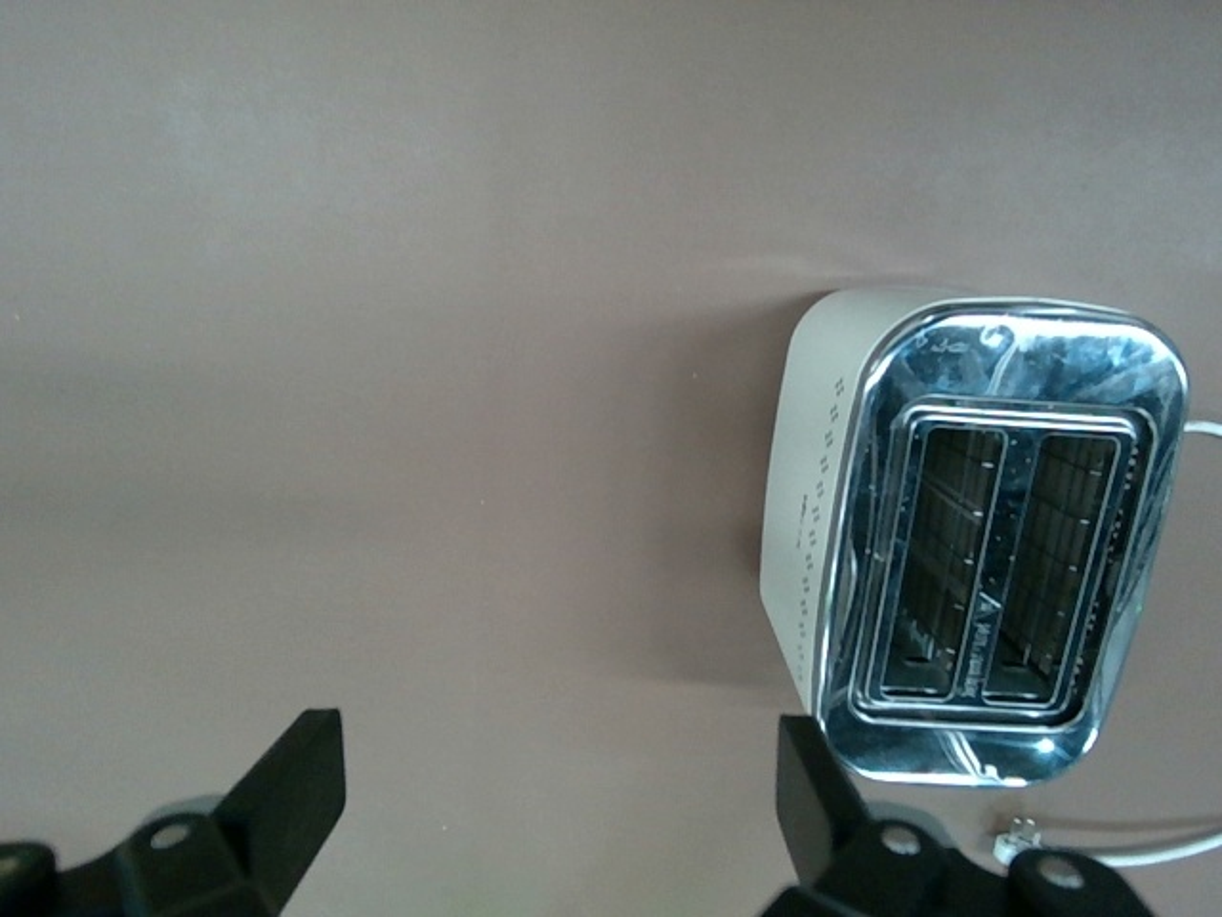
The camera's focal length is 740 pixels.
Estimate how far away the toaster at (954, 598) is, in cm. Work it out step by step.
Real size ≈ 24.0 cm
Opposite edges: (928, 781), (997, 299)
Size in the image = √((997 - 928)² + (781 - 299)²) = 487 px
Distance = focal length × real size / size in the image = 740 × 24.0 / 487 = 36.5 cm
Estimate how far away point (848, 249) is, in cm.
48.1
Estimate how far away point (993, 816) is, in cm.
59.8
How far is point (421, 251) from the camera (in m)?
0.48
